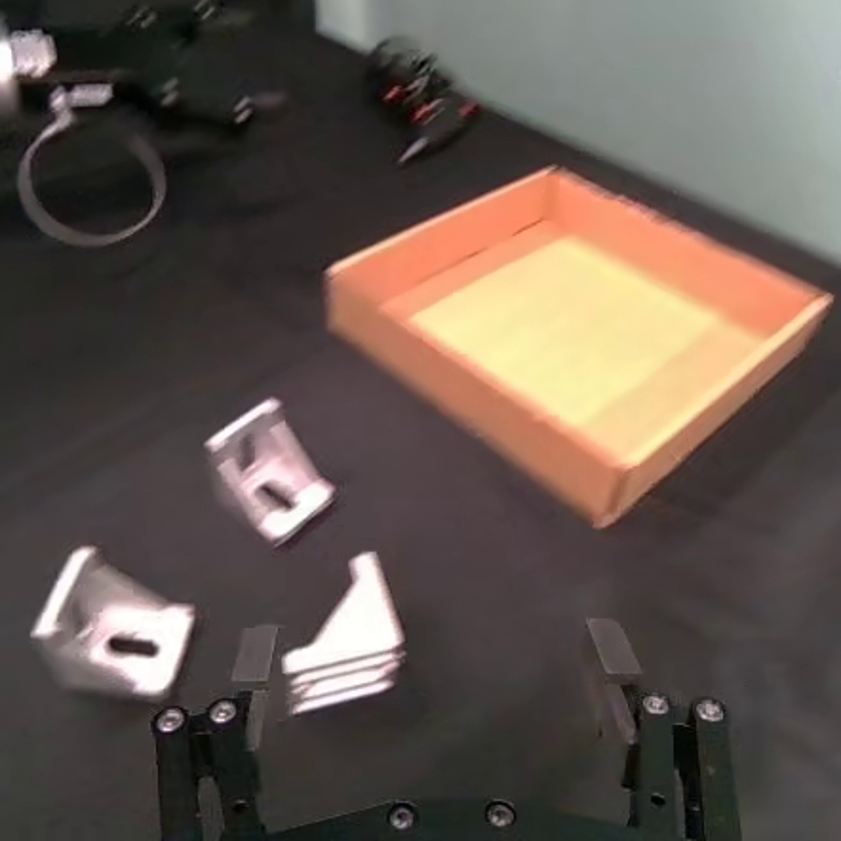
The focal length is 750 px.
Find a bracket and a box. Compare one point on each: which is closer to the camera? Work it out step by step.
Bracket: at (107, 636), depth: about 28.7 cm
Box: at (590, 335), depth: about 44.5 cm
Compare the depths: 28.7 < 44.5
Answer: bracket
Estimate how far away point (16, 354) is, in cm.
41.4
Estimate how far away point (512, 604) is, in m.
0.31
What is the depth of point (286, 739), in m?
0.27
